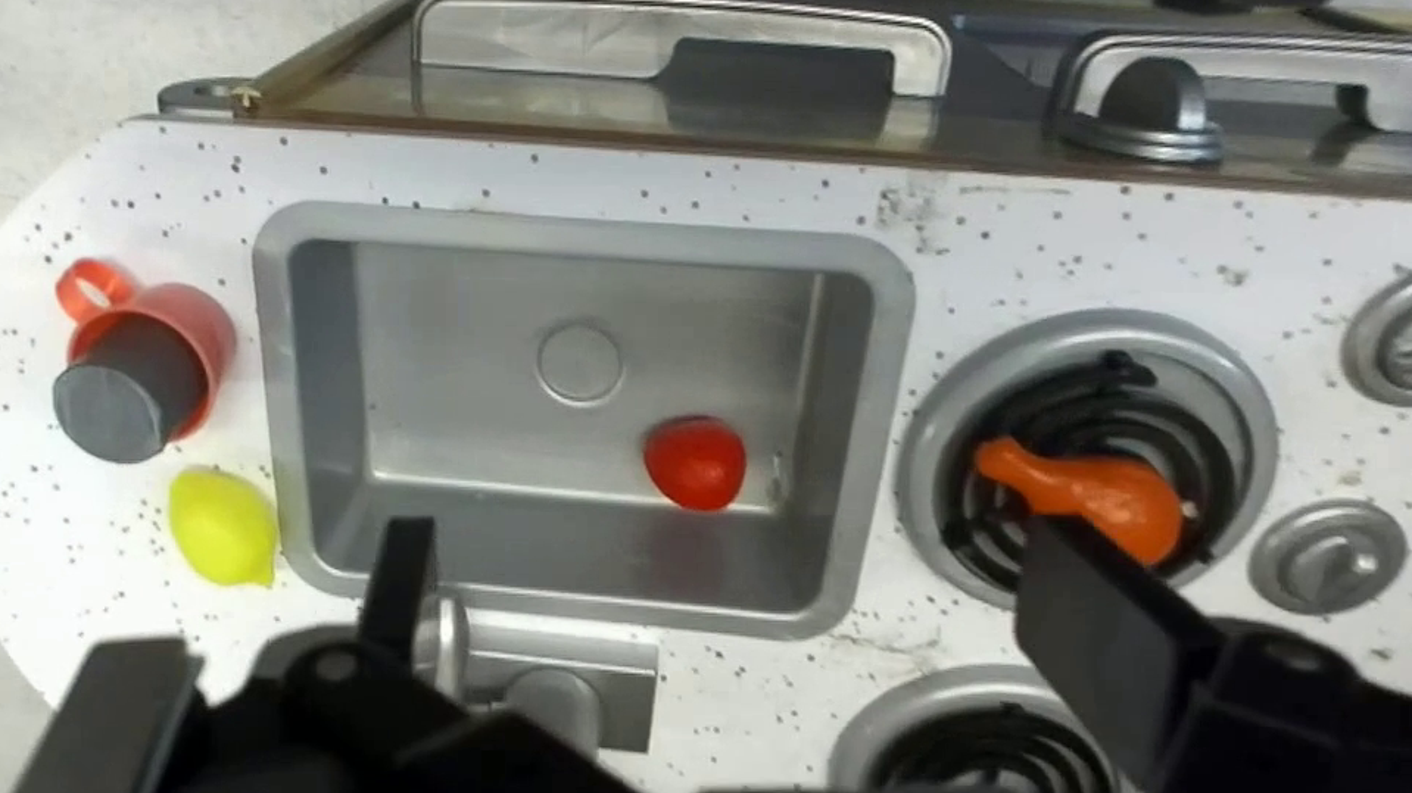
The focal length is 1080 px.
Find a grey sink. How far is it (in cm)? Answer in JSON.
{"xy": [583, 230], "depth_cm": 39.3}
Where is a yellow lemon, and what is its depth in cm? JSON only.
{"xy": [224, 525], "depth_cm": 45.6}
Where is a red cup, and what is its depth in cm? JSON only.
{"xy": [192, 330], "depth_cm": 41.8}
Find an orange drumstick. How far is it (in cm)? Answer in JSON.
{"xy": [1096, 493], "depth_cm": 37.0}
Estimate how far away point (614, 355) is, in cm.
50.7
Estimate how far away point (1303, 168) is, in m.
0.368
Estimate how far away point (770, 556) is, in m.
0.488
